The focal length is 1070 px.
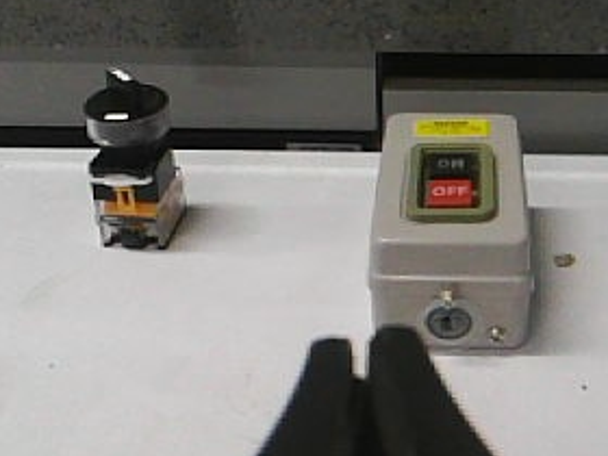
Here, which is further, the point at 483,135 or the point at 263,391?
the point at 483,135

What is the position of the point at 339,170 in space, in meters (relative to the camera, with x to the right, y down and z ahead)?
(0.017, -0.028, 0.517)

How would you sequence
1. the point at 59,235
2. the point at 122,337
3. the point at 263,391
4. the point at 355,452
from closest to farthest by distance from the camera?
the point at 355,452 → the point at 263,391 → the point at 122,337 → the point at 59,235

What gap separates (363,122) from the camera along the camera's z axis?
53.0cm

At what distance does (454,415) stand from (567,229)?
0.382m

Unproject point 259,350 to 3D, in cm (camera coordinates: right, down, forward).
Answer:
(-1.6, 4.5, 40.8)

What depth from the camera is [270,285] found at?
44.2 centimetres

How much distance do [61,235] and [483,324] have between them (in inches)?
7.80

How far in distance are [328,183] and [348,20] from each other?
0.256 ft

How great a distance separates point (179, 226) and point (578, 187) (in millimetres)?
183

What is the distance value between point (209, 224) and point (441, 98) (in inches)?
5.07

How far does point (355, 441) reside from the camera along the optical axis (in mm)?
90

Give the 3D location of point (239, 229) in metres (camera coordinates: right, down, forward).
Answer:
(-0.028, 0.000, 0.477)

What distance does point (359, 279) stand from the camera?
0.441m

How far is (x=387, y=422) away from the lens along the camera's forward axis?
93mm

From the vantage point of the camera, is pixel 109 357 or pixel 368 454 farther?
pixel 109 357

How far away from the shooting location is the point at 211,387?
392mm

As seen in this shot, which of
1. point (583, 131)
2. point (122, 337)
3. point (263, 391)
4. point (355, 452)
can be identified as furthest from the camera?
point (583, 131)

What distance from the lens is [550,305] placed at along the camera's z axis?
1.372ft

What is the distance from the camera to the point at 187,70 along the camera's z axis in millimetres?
523

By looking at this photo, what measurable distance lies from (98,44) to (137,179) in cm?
9.9

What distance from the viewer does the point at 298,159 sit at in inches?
20.85
